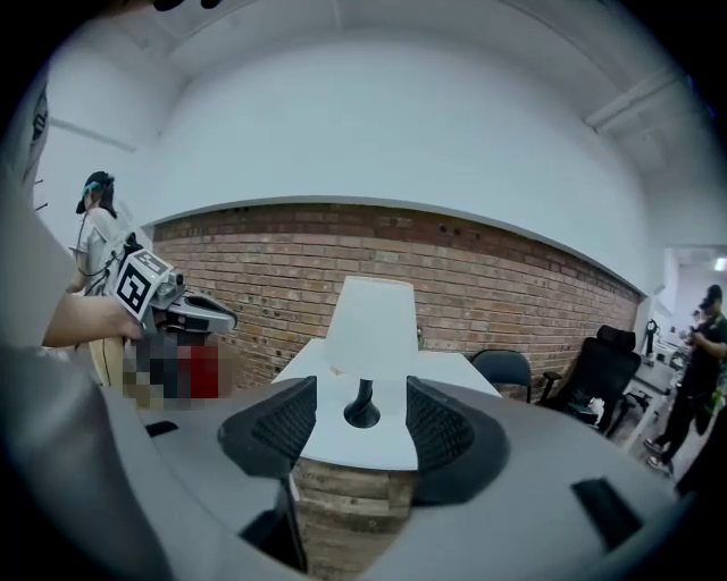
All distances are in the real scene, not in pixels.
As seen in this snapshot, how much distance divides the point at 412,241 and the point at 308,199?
519 millimetres

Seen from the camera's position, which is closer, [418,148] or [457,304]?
[418,148]

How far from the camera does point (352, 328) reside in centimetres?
31.9

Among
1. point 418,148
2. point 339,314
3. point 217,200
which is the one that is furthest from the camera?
point 217,200

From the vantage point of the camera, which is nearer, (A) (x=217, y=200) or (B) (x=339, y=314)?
(B) (x=339, y=314)

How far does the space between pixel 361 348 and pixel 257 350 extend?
3.021ft

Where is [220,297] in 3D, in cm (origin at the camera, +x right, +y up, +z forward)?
(-89.7, -3.9, 90.1)

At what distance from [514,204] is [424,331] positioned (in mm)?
761

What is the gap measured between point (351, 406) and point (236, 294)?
0.917 meters

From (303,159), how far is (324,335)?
33.73 inches

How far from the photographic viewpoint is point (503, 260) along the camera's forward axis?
2.483ft

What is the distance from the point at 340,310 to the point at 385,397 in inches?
13.77

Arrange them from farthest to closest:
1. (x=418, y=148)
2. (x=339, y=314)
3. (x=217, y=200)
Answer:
(x=217, y=200) → (x=418, y=148) → (x=339, y=314)

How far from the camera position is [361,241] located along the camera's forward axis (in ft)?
2.626

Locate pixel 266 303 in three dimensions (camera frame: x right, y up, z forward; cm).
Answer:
(-53.7, -6.6, 87.7)

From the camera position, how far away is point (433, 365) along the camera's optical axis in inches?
27.39

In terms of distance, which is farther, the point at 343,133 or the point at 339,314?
the point at 343,133

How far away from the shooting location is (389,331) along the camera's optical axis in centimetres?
30.8

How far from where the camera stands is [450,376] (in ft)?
2.026

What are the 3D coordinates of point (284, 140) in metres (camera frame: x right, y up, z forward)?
(-0.375, 0.725, 0.616)

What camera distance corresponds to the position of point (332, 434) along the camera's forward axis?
1.110 feet

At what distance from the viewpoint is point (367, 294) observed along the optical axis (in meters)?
0.318

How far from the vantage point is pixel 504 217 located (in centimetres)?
60.4
